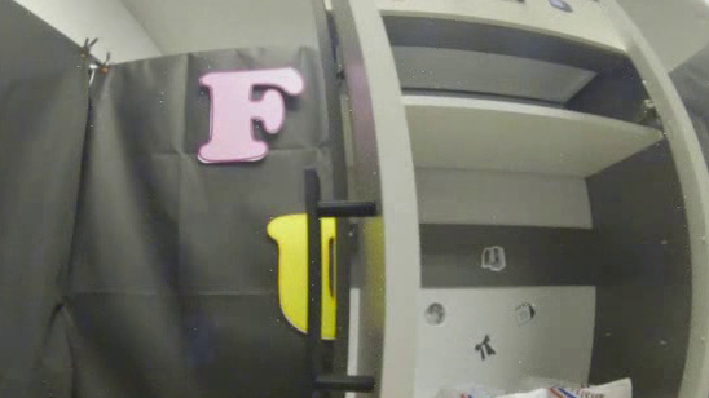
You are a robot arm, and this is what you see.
Could you check if the surface at <311, 79> is closer to the camera than 290 cm? (Y/N) -> Y.
Could you check if the surface at <458, 277> is closer to the camera than 41 cm? (Y/N) -> N.
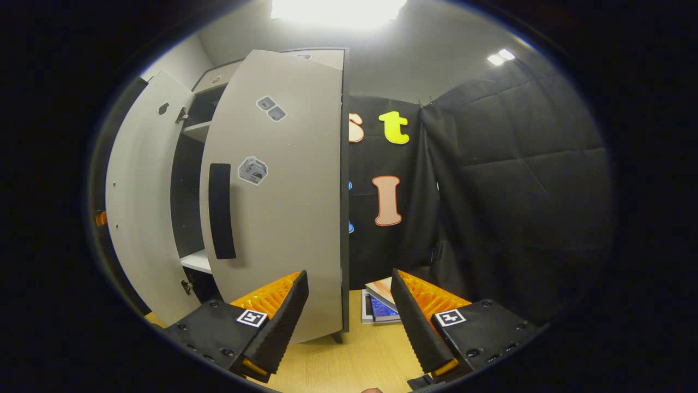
Could you check if the surface at <436, 206> is closer to the camera than 40 cm? (Y/N) -> N.
Could you check if the surface at <464, 132> is closer to the camera than 100 cm? (Y/N) -> Y.
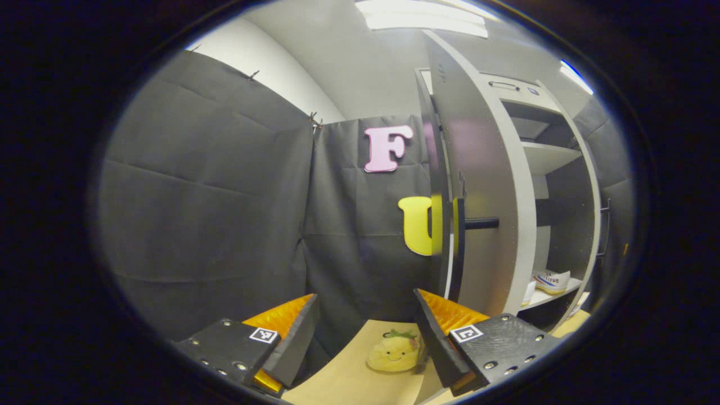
Could you check if the surface at <345, 338> is closer to the camera than 200 cm? (Y/N) -> Y.
Could you check if the surface at <415, 198> is closer to the camera than 50 cm? (Y/N) -> N.
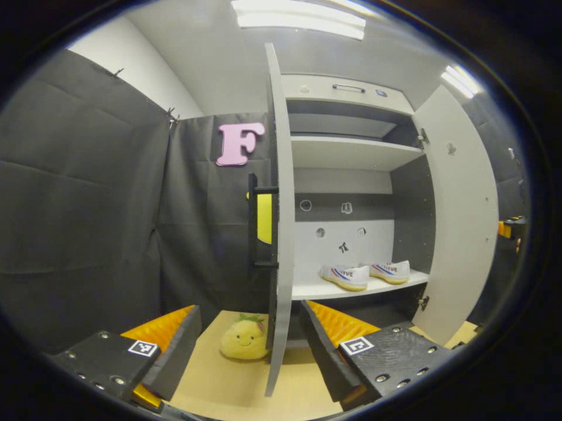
Could you check if the surface at <222, 250> is closer to the camera than 50 cm? (Y/N) -> N.
Could you check if the yellow plush toy at <243, 342> is closer to the camera than 37 cm? (Y/N) -> N.
